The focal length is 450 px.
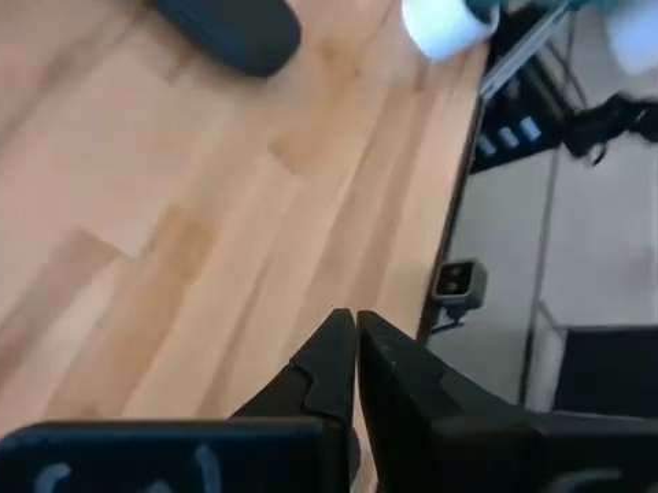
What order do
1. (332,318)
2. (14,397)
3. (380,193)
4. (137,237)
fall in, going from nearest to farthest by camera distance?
(332,318), (14,397), (137,237), (380,193)

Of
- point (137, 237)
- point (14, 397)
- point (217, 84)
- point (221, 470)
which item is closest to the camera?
point (221, 470)

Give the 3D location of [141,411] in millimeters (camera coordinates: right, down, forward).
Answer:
(-124, 110, 288)

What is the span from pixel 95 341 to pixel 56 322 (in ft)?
0.085

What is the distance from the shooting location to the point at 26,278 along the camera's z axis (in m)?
0.259

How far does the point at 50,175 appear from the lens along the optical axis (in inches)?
10.93

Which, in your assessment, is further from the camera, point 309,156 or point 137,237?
point 309,156

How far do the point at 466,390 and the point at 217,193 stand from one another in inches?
12.48

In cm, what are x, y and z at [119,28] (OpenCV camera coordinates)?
(-15.7, -16.4, 32.7)

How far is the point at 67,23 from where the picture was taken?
11.92 inches

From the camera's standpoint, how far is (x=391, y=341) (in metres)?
0.085

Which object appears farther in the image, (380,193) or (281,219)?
(380,193)

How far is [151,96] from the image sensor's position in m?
0.334

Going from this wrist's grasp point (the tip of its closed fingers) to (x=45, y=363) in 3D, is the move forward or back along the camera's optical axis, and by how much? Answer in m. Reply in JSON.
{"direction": "forward", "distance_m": 0.148}

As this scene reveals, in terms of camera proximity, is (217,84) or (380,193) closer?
(217,84)

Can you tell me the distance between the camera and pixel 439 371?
0.072 metres

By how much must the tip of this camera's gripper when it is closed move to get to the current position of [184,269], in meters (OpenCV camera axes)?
(-0.114, -0.003, 0.217)

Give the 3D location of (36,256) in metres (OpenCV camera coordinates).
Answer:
(-0.180, 0.006, 0.264)

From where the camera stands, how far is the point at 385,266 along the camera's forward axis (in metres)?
0.475

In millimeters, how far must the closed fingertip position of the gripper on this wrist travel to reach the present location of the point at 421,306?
407

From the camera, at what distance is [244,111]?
0.389 metres

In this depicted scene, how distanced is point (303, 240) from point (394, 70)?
28.0 centimetres

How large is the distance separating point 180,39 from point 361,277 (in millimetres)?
268

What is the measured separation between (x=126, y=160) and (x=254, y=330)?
16.0 cm

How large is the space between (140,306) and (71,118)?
0.444 feet

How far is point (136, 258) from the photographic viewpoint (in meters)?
0.304

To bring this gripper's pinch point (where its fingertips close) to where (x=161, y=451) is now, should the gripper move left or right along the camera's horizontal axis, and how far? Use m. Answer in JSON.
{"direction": "left", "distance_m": 0.020}
